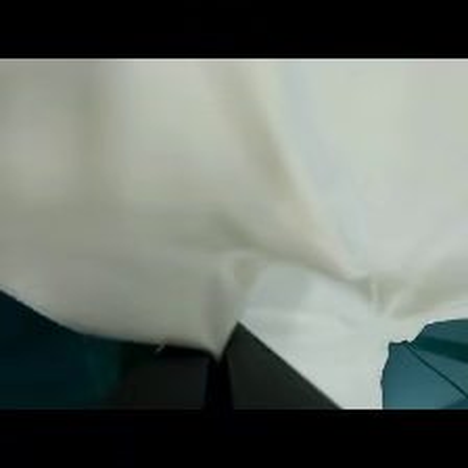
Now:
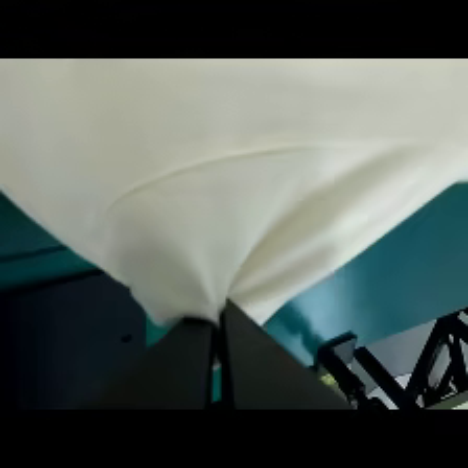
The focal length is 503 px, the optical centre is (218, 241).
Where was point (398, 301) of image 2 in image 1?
out of view
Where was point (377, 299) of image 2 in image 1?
out of view
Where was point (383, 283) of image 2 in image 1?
out of view
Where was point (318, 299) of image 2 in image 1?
out of view
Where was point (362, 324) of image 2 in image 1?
out of view
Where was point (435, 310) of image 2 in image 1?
out of view
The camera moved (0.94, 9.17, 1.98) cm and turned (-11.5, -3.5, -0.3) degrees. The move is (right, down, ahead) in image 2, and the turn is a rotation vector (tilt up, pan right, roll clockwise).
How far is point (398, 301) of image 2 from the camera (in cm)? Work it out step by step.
Same point in image 1: out of view, so can't triangulate
Estimated depth ~ 44.8 cm
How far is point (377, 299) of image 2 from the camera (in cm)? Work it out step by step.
Same point in image 1: out of view, so can't triangulate
Estimated depth ~ 43.2 cm
